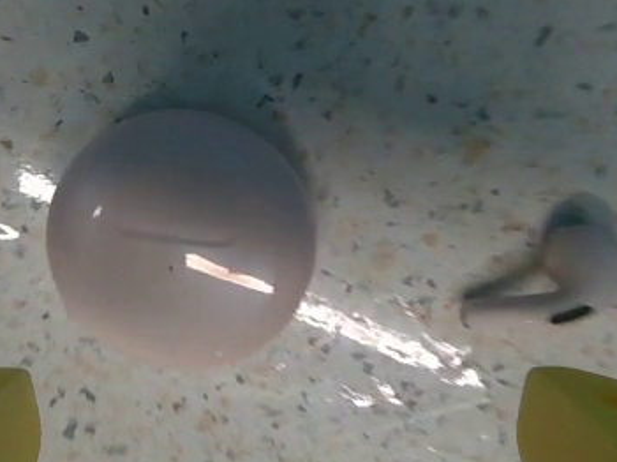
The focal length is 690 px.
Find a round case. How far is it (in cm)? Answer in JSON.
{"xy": [180, 231], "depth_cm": 12.0}
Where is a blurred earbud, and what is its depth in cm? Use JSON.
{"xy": [564, 272], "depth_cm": 13.0}
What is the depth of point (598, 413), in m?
0.075
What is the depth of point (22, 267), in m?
0.144
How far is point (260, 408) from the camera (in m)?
0.149
